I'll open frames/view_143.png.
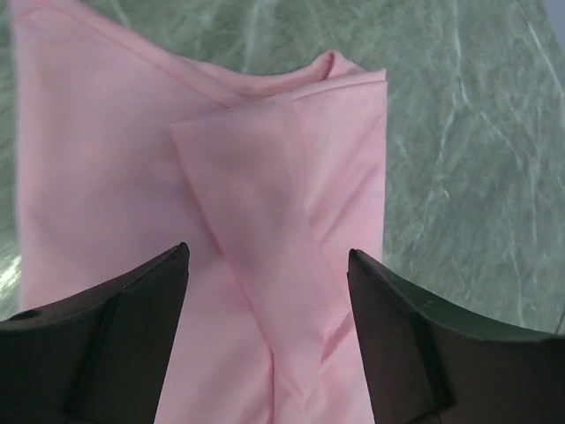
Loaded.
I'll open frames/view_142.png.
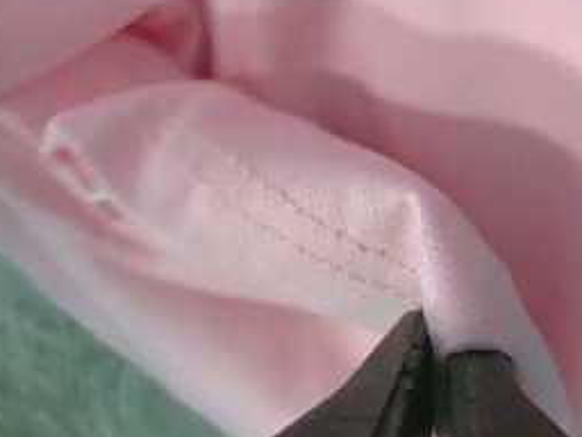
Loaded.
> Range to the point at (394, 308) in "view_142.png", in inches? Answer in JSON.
{"estimate_in": 5.9}
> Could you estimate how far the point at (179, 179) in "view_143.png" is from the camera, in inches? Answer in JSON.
{"estimate_in": 7.3}
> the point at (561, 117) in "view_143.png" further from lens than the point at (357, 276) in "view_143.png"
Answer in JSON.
{"estimate": true}
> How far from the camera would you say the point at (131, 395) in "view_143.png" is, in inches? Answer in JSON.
{"estimate_in": 3.7}
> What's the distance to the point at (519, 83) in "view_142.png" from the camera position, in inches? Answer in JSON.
{"estimate_in": 6.0}
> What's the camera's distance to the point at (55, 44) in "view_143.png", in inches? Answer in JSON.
{"estimate_in": 6.2}
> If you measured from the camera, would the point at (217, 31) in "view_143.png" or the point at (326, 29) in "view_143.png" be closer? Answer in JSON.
{"estimate": "point at (217, 31) in \"view_143.png\""}
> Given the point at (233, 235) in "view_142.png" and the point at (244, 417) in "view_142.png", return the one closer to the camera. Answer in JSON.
{"estimate": "point at (233, 235) in \"view_142.png\""}
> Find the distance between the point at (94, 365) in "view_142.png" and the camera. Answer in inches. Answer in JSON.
{"estimate_in": 12.9}
